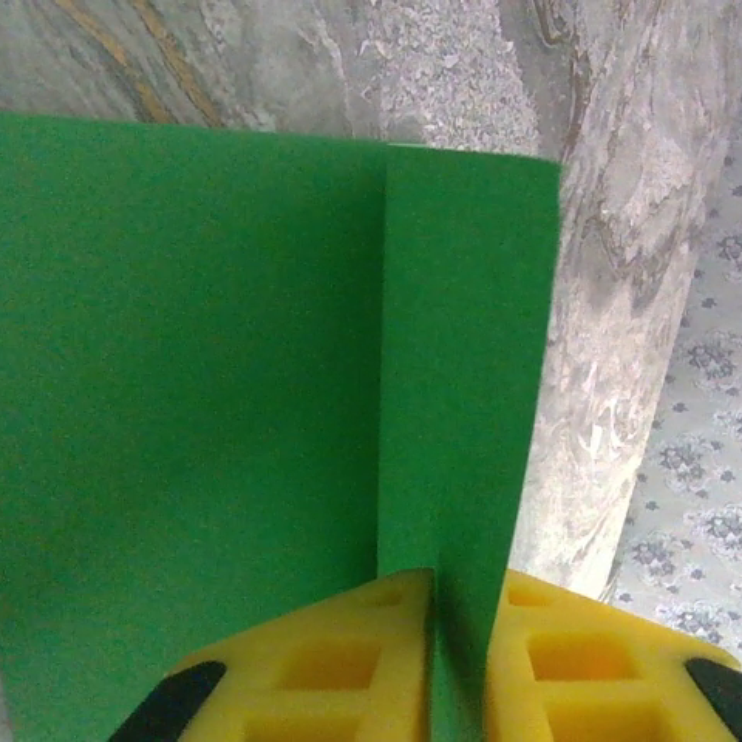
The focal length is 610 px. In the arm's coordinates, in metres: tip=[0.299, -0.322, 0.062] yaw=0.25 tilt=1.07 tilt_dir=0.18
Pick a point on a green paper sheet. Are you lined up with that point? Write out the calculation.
Green paper sheet: pixel (241, 359)
Going straight down, the gripper lands at: (254, 510)
Gap right in the image: about 0.005 m (measured in the arm's xy plane; from this camera angle, the point appears left of the landing spot)
Gap up in the image: about 0.030 m
Image right, in the arm's axes = (cos(yaw), sin(yaw)) = (cos(0.25), sin(0.25)) = (0.969, 0.247)
Image up, in the arm's axes = (-sin(yaw), cos(yaw)) = (-0.247, 0.969)
Move = gap right * image right + gap up * image up = 0.005 * (0.969, 0.247) + 0.030 * (-0.247, 0.969) = (-0.003, 0.030) m
Goal = tip + move = (0.299, -0.322) + (-0.003, 0.030) = (0.296, -0.292) m
Distance to move = sqrt((-0.003)^2 + 0.030^2) = 0.030 m
Lined up (within 0.02 m)? 0.030 >= 0.02, so no
